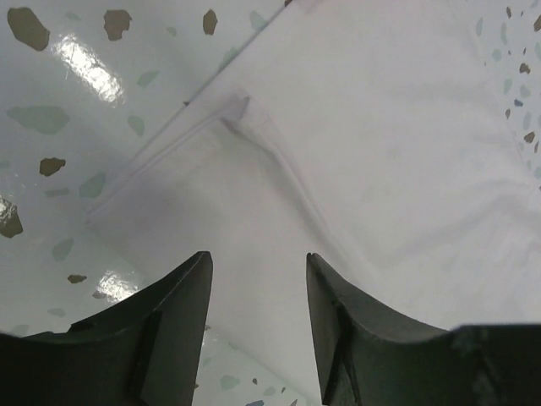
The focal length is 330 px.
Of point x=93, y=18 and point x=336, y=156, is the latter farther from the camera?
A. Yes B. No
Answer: A. Yes
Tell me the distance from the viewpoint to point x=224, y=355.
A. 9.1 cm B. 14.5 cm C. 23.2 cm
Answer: C. 23.2 cm
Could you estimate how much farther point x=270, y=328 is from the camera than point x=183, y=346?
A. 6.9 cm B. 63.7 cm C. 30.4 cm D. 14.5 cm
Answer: D. 14.5 cm
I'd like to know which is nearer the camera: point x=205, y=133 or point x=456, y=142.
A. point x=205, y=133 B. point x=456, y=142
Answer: A. point x=205, y=133
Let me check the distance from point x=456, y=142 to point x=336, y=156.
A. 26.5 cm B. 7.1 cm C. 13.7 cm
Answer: C. 13.7 cm
